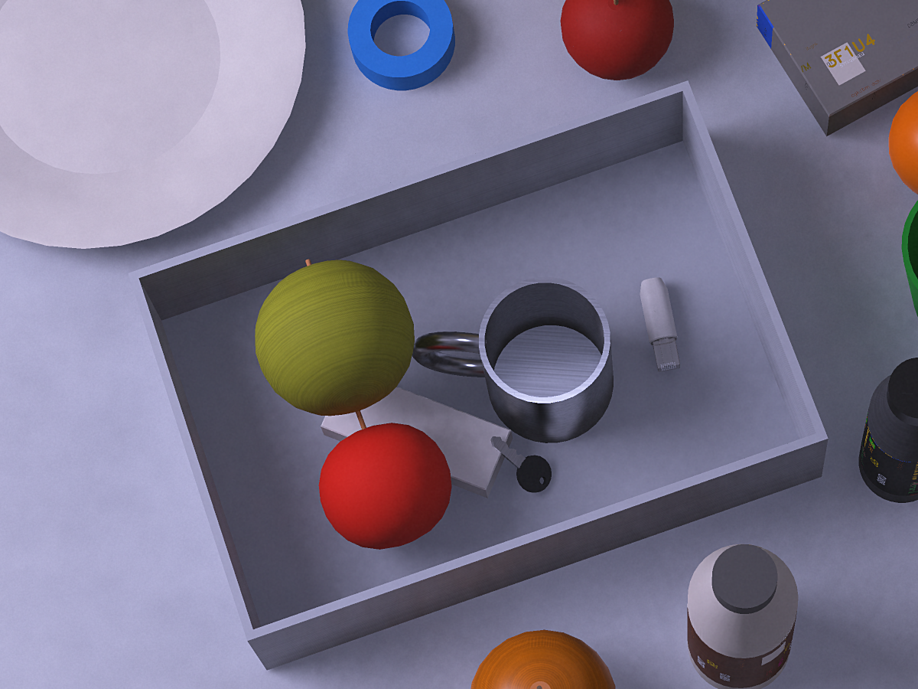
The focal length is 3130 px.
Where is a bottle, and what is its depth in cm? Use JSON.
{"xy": [740, 617], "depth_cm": 145.0}
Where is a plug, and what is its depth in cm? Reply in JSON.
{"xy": [659, 323], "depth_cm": 161.5}
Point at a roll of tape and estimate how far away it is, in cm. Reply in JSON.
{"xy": [406, 66], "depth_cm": 166.2}
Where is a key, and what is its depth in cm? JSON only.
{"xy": [525, 467], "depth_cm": 159.9}
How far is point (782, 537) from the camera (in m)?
1.59
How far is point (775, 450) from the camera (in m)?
1.53
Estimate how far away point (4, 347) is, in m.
1.65
